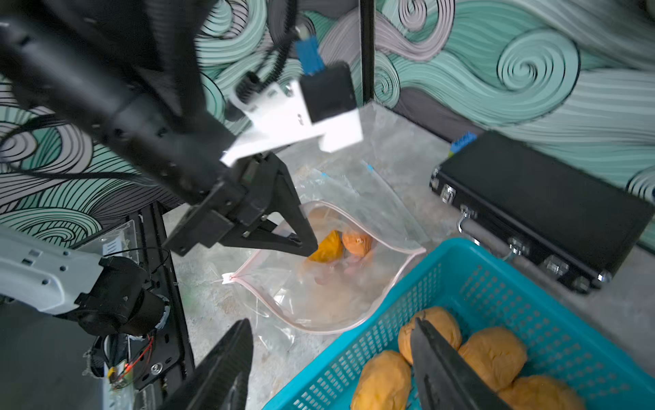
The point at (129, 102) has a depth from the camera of 12.2 cm.
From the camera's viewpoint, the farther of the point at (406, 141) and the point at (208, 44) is the point at (406, 141).
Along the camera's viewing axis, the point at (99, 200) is 54.7 cm out.
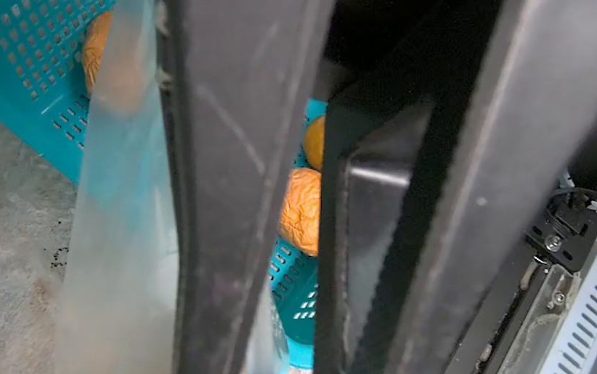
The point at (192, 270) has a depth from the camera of 6.2 cm.
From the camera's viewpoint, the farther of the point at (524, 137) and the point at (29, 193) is the point at (29, 193).
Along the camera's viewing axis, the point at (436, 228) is 6.7 cm out.
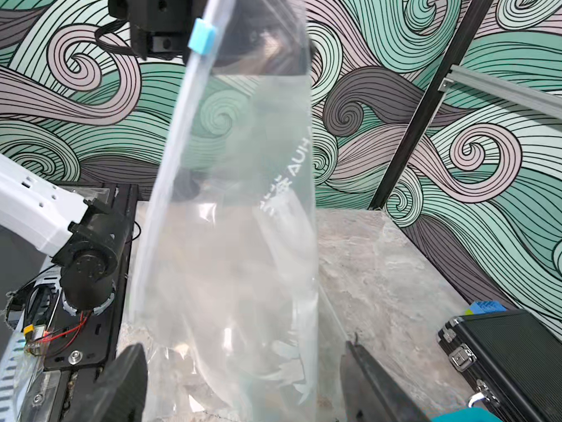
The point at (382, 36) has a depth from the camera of 67.0 cm.
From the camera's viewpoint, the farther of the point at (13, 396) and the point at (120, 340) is the point at (120, 340).
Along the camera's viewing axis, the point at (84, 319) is 37.4 cm out.
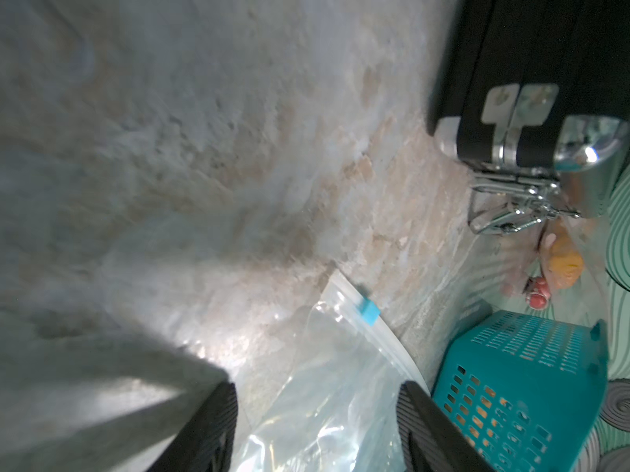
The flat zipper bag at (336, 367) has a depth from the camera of 14.2 cm.
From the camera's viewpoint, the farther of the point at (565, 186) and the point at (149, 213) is the point at (565, 186).
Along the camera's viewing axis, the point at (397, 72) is 10.9 cm out.
